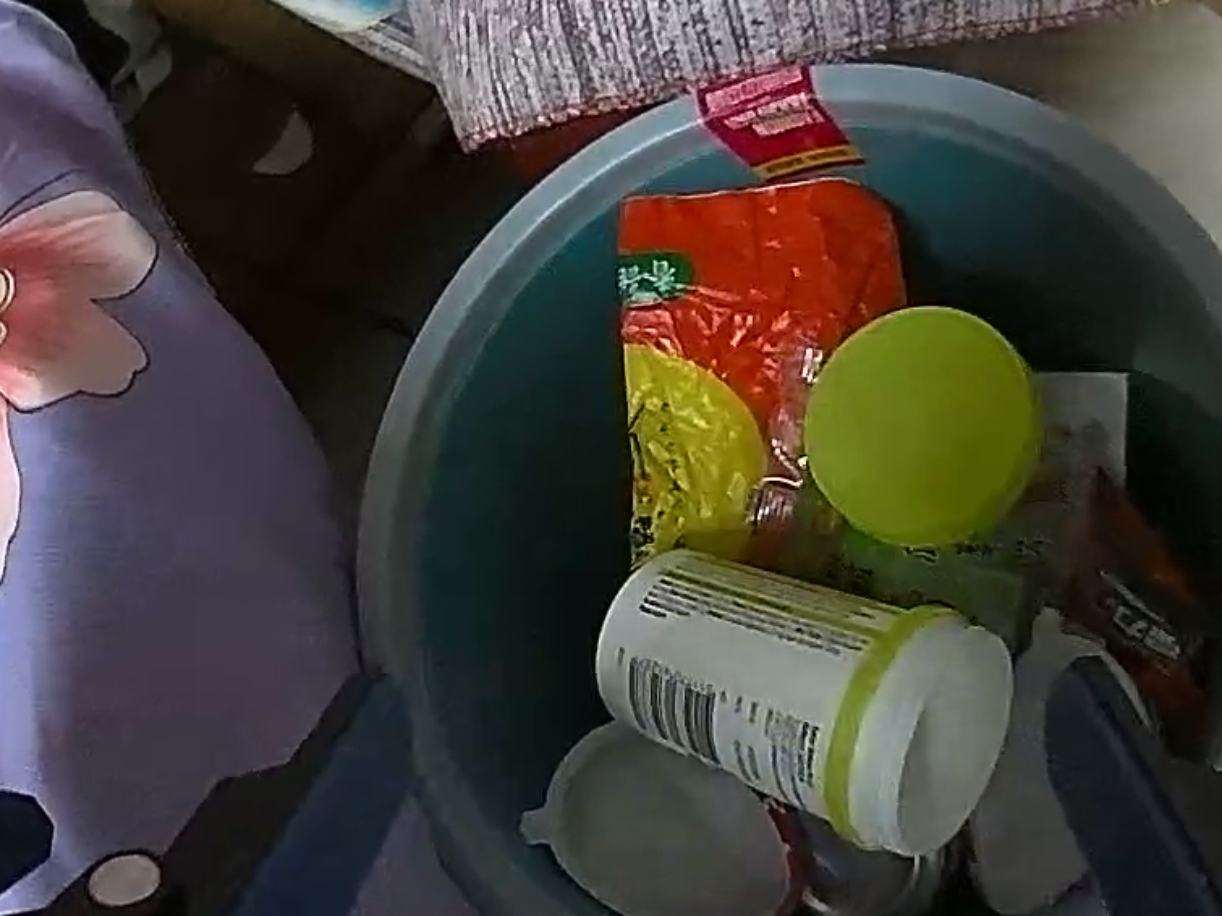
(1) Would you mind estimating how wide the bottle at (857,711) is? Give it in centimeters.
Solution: 4.7 centimetres
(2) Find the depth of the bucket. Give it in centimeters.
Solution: 28.5 centimetres
